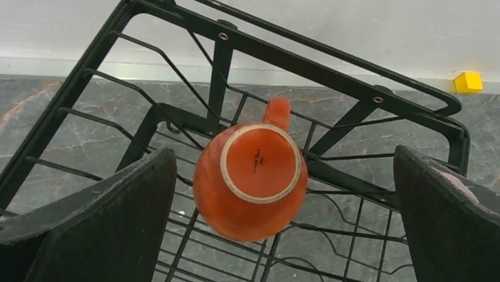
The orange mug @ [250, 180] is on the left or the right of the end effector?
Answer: left
